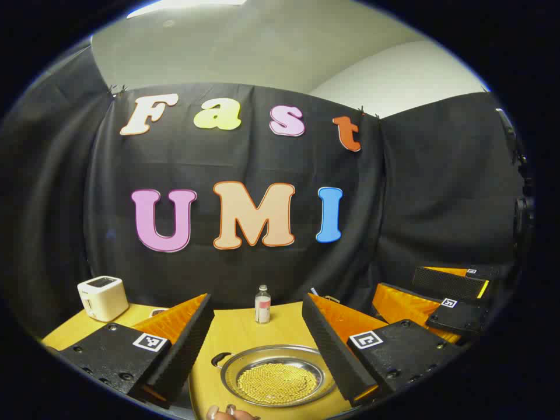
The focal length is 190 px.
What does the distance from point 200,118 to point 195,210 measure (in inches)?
19.32

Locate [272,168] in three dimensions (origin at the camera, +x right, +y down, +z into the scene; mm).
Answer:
(-31, -202, 776)

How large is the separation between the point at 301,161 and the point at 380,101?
835mm

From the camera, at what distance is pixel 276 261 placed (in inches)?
29.86

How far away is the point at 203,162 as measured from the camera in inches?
27.88

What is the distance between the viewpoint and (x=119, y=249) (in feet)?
1.93

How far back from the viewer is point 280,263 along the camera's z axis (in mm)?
762

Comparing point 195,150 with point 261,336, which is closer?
point 261,336

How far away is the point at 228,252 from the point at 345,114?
3.389 ft

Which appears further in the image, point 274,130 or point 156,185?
point 274,130

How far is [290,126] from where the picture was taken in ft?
2.68

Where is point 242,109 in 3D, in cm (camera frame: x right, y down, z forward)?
(-16.2, -54.4, 75.3)

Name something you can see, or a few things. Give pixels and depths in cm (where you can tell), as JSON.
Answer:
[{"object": "white toaster", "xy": [102, 297]}, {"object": "pot", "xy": [278, 380]}, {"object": "table", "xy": [233, 326], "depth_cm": 54.4}, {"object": "small bottle", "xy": [262, 304], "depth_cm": 57.6}]

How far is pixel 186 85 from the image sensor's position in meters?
0.70

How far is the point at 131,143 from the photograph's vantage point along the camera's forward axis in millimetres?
624

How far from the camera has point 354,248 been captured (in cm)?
81.3

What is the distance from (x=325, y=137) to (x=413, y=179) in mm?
498

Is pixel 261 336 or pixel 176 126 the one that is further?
pixel 176 126
